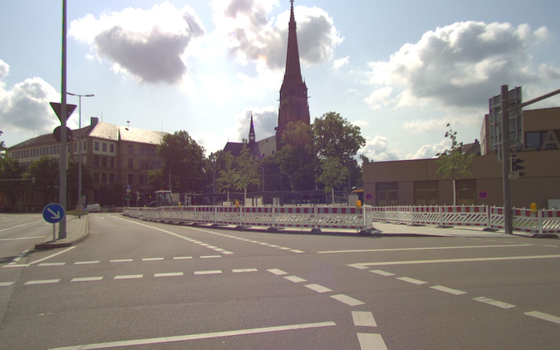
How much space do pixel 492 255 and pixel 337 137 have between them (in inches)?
2858

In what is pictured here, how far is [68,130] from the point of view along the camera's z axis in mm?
12323

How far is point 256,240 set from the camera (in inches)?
500

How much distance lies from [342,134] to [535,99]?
214 feet

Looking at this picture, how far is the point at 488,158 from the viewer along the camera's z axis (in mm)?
27447

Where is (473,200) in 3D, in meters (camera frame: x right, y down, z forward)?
(14.60, 1.87, 27.98)

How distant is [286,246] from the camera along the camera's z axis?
10977mm

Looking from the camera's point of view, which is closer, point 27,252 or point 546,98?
point 27,252

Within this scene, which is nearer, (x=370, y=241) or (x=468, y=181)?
(x=370, y=241)

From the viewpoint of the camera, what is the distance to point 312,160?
3028 inches

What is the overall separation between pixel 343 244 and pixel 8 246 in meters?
10.8

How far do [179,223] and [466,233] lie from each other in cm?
1760

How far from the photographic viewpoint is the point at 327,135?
7620 cm

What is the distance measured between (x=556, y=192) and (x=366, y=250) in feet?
74.6

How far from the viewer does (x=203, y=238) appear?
13.8 meters

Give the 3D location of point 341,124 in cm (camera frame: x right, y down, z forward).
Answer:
(1300, -1034, 7782)

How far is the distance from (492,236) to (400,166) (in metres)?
15.6

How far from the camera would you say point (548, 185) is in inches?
1015

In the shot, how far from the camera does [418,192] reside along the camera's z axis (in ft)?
97.6

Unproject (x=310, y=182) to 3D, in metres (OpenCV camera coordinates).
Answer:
(6.38, 1.62, 78.44)

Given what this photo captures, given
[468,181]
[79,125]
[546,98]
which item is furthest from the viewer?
[79,125]

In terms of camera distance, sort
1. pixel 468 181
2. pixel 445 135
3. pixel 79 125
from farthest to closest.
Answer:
pixel 79 125 → pixel 468 181 → pixel 445 135

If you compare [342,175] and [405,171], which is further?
[405,171]
